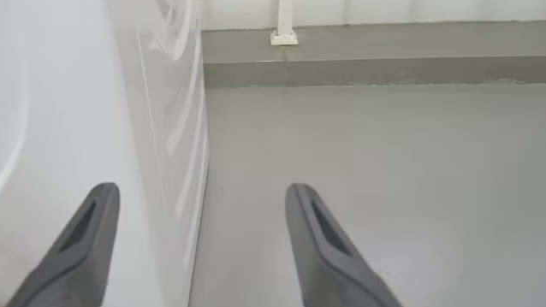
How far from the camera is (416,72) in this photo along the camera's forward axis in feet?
3.793

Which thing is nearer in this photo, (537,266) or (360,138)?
(537,266)

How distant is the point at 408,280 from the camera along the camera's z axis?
0.644 metres

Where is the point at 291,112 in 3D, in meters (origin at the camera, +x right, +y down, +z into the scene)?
(0.038, -0.100, 1.049)

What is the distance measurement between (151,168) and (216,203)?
416mm

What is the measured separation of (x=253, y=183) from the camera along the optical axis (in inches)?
32.09

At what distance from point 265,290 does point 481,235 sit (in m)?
0.356

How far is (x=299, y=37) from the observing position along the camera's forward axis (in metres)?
1.274

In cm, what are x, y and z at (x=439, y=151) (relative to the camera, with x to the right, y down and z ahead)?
(32.2, -0.3, 91.6)

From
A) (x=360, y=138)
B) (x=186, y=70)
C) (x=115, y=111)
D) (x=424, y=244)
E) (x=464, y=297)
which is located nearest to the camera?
(x=115, y=111)

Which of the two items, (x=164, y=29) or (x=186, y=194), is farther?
(x=186, y=194)

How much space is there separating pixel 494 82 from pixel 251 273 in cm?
86.7

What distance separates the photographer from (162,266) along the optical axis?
39.7cm

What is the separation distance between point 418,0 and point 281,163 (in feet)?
2.503

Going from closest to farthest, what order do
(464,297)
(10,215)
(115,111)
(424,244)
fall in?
(115,111), (10,215), (464,297), (424,244)

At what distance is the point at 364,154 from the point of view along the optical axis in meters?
0.906

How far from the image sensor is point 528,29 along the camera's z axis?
1312 mm

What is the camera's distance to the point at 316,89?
1154mm

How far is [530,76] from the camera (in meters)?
1.168

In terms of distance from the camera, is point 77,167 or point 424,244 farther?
point 424,244

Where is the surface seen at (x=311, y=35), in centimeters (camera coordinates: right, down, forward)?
(10.3, -34.8, 128.7)

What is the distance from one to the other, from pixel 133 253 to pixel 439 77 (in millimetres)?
999

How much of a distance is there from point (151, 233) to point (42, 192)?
101 mm
